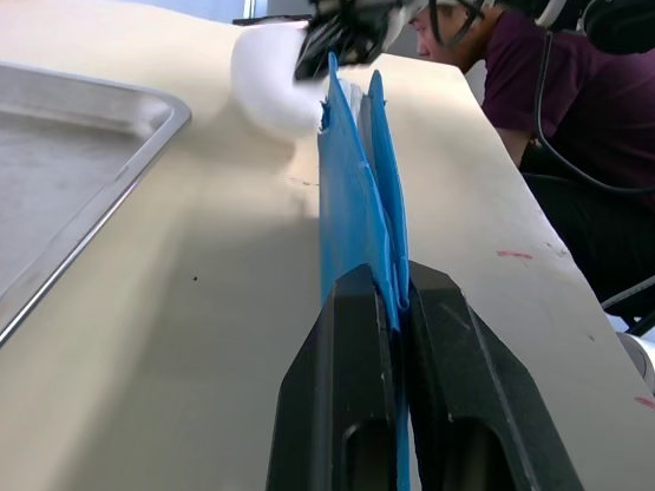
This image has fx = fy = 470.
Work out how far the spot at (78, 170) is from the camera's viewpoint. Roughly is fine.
I'd say 262 millimeters.
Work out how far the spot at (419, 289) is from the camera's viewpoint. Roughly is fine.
I'd say 77 millimeters.
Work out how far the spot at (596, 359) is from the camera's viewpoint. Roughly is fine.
I'd say 197 millimeters.
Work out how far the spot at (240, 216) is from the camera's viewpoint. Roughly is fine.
I'd say 245 millimeters.
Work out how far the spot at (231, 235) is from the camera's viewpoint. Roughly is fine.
I'd say 230 millimeters.
